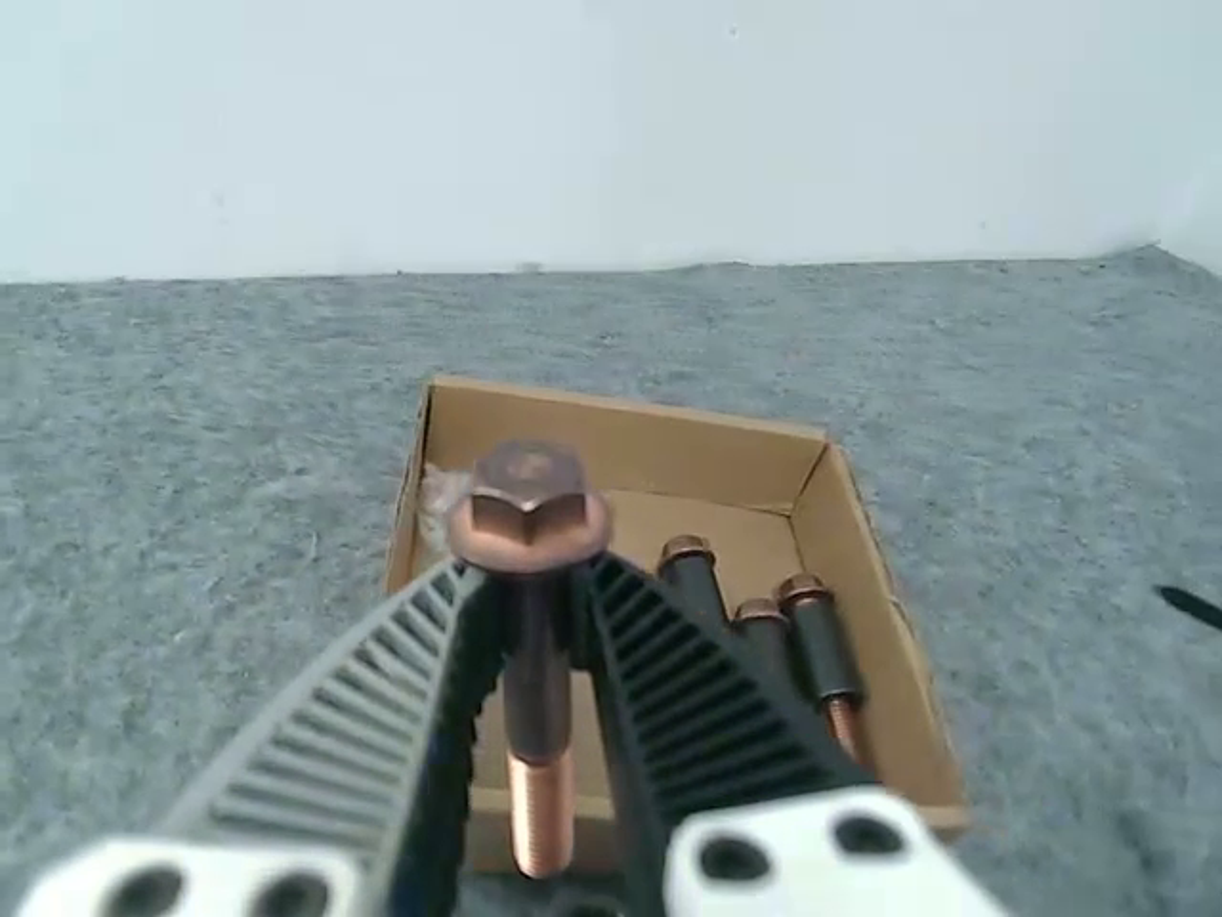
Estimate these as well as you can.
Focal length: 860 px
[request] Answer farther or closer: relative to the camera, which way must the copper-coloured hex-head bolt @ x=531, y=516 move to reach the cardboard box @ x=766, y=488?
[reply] farther
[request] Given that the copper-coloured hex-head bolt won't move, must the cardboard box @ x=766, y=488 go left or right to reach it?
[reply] left
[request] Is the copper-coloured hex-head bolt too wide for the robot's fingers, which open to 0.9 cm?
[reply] yes
